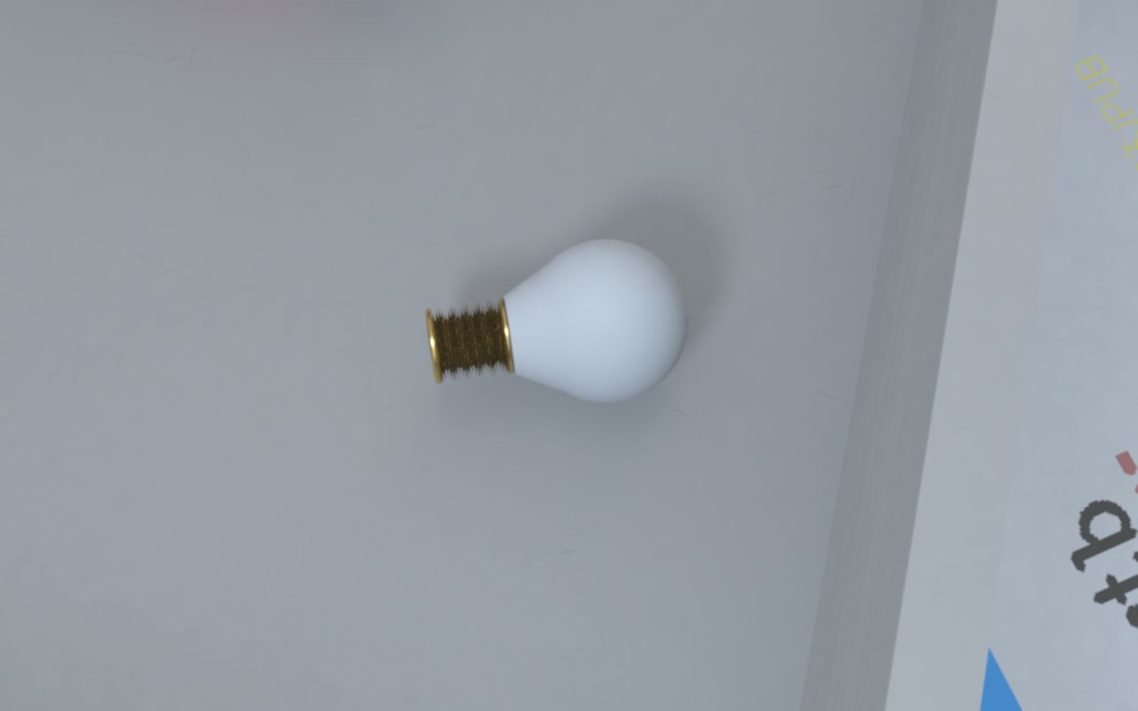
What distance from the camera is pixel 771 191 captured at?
1.193 feet

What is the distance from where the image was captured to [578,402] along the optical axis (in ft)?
1.143

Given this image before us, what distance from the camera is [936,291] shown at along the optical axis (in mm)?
246

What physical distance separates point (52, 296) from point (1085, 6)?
0.683 feet

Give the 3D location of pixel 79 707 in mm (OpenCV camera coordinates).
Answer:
(-84, 60, 328)

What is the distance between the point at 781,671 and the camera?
0.331 meters

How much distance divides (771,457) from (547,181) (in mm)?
68

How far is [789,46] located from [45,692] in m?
0.183

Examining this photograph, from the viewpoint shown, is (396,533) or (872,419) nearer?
(872,419)

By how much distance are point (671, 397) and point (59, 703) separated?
0.392ft

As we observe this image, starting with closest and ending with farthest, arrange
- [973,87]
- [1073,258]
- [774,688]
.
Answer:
[973,87]
[774,688]
[1073,258]

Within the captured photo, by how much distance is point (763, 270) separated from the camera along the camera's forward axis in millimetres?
358

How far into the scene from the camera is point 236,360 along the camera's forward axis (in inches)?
13.83

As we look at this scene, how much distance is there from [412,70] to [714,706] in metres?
0.135

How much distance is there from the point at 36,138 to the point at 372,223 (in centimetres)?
6.7

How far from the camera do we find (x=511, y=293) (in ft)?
1.098

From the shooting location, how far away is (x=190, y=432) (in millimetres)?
346

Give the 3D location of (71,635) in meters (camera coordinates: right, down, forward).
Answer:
(-0.086, 0.049, 0.333)

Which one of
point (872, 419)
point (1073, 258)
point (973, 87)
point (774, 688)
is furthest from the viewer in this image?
point (1073, 258)

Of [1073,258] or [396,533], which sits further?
[1073,258]

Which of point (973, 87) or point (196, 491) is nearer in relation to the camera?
point (973, 87)

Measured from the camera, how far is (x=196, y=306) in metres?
0.355

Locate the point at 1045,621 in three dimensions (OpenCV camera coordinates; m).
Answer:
(0.084, 0.047, 0.337)
